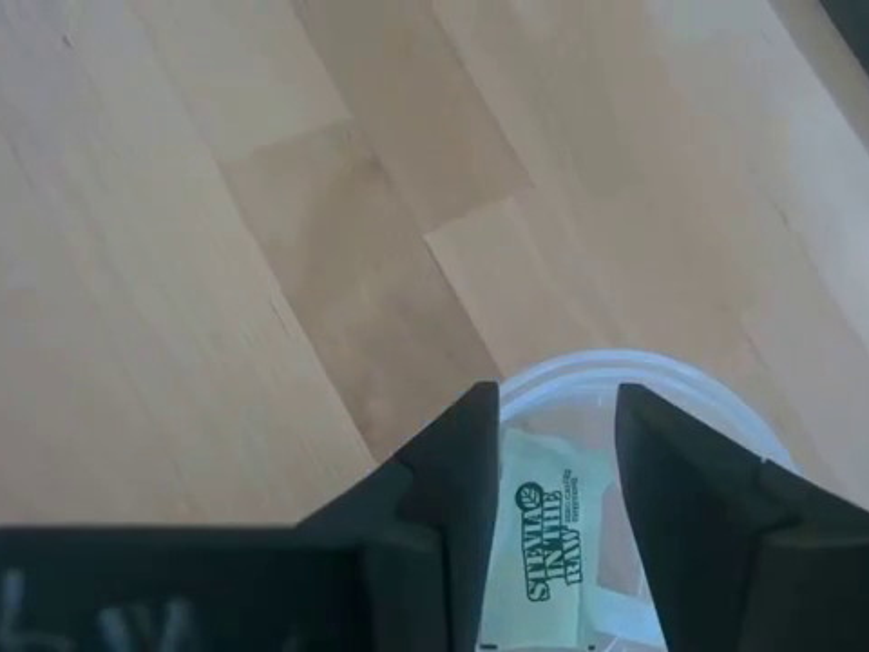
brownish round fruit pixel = Can't see any brownish round fruit.
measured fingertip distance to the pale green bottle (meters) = No pale green bottle in this image.
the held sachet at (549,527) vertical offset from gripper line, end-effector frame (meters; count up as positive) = -0.063
